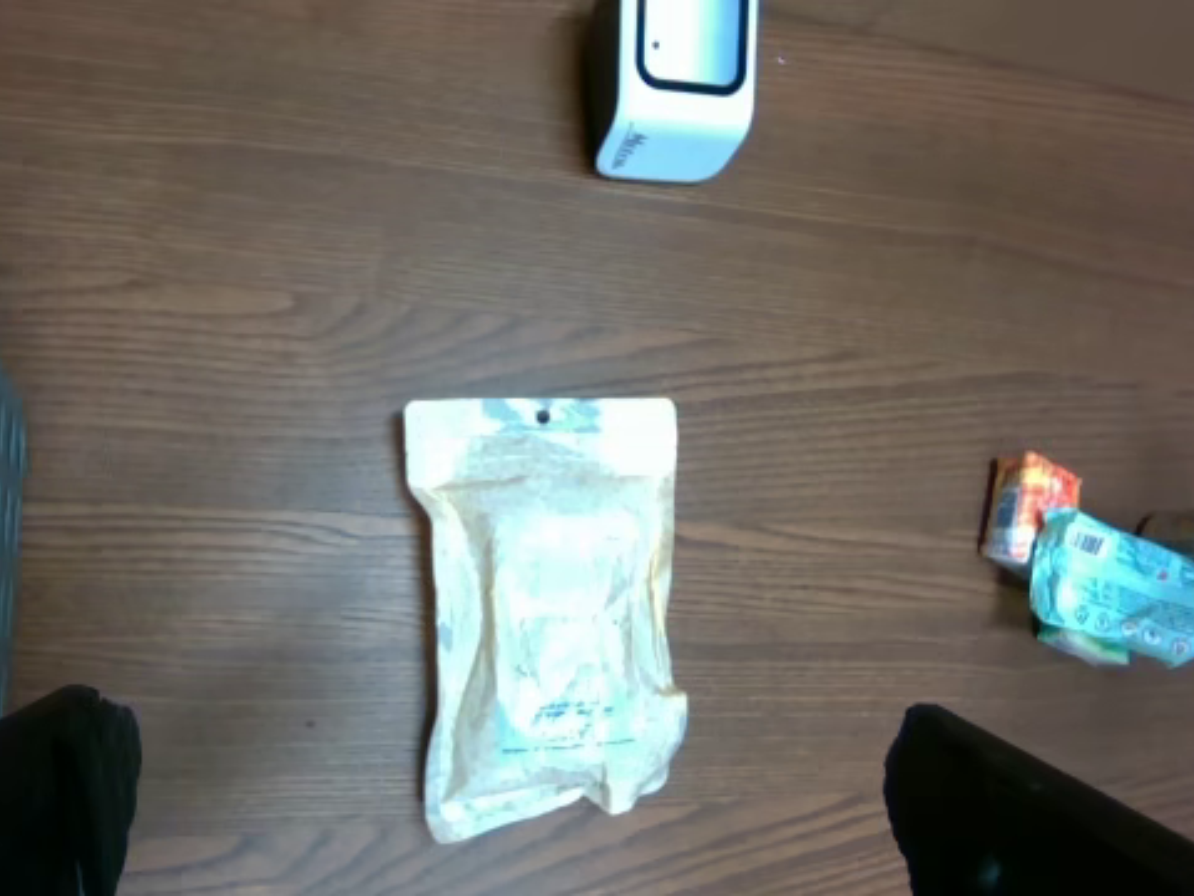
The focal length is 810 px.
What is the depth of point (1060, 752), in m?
0.538
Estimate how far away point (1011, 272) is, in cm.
60.2
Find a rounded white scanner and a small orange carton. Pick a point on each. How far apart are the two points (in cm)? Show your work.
Rounded white scanner: pixel (667, 60), depth ~ 46.8 cm
Small orange carton: pixel (1033, 484), depth ~ 53.8 cm
Difference across the image ~ 36.0 cm
Depth difference = 53.8 - 46.8 = 7.0 cm
Total distance = sqrt(difference across the image**2 + depth difference**2) = sqrt(36.0**2 + 7.0**2) = 36.7 cm
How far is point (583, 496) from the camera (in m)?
0.448
